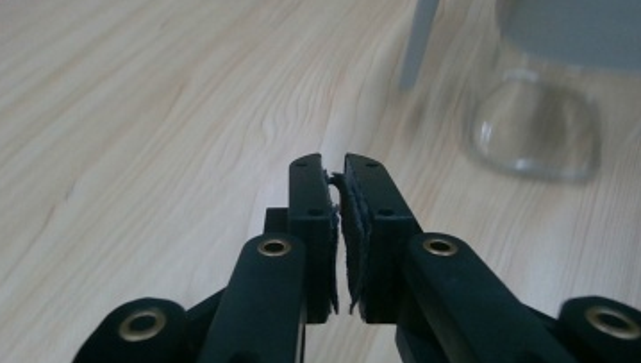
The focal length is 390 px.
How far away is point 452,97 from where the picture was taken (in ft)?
0.78

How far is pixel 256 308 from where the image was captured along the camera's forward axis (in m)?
0.06

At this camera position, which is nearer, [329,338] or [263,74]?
[329,338]

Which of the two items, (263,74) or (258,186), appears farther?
(263,74)

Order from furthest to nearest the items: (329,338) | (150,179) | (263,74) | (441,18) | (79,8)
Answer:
1. (79,8)
2. (441,18)
3. (263,74)
4. (150,179)
5. (329,338)

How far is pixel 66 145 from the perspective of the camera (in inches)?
9.13

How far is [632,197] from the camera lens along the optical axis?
191 mm

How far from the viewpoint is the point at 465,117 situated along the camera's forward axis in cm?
22.8

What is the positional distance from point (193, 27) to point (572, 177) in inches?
10.74

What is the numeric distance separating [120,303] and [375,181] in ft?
0.46

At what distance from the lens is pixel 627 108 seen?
0.740 ft

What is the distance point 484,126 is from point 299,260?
18.4 centimetres

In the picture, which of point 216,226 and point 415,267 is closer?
point 415,267

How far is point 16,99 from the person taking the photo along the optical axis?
260 millimetres

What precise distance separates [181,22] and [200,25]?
1.9 centimetres

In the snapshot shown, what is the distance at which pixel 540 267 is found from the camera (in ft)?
0.57

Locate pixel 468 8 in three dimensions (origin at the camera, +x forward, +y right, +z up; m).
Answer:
(0.293, 0.109, 0.128)

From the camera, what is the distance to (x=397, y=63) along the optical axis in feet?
0.85

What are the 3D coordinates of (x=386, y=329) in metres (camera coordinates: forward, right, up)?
(0.160, 0.027, -0.062)

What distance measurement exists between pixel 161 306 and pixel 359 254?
0.04m

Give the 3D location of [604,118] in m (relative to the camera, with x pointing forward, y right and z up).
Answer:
(0.222, 0.158, 0.035)

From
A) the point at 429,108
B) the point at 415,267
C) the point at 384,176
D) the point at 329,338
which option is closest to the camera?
the point at 415,267

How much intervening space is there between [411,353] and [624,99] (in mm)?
235
